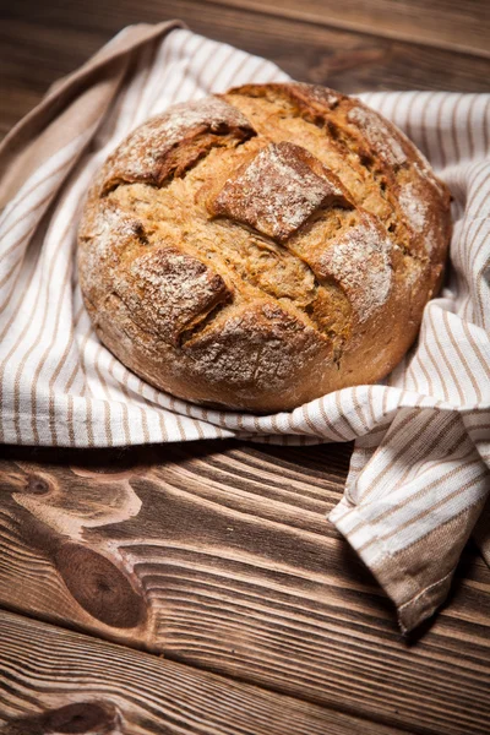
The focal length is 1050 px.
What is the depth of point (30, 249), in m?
0.677
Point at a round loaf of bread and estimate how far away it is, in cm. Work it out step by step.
Position in the image: (262, 245)
Edge pixels: (82, 282), (446, 212)
Size in the image = sqrt((446 - 82)^2 + (282 - 212)^2) = 371 px
True size ≈ 21.5 cm
Depth = focal length * true size / size in the image = 1050 * 21.5 / 371 = 60.8 cm
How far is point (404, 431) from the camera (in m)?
0.601
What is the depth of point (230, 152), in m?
0.625
